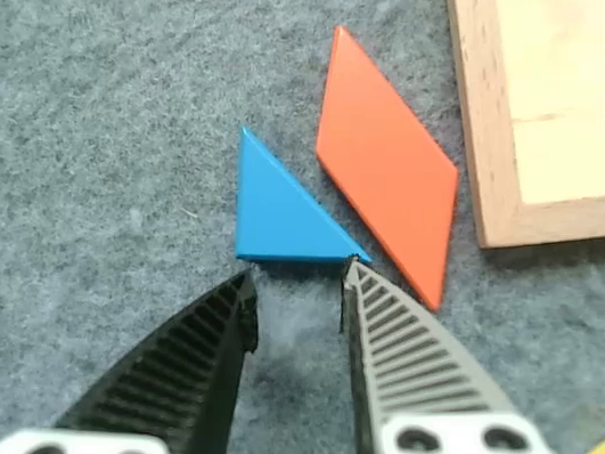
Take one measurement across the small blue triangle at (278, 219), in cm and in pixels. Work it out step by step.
Physical span: about 2.3 cm
Edges: (239, 257), (307, 193)
Apparent span = sqrt((307 - 239)^2 + (257 - 193)^2) = 93 px
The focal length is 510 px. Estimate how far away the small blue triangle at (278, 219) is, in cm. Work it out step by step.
Distance = focal length * physical span / apparent span = 510 * 2.3 / 93 = 12.6 cm
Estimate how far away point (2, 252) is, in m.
0.147
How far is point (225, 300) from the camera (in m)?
0.118
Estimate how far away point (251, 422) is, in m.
0.133
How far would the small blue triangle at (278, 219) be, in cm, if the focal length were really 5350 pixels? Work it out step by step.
Distance = focal length * physical span / apparent span = 5350 * 2.3 / 93 = 132.3 cm
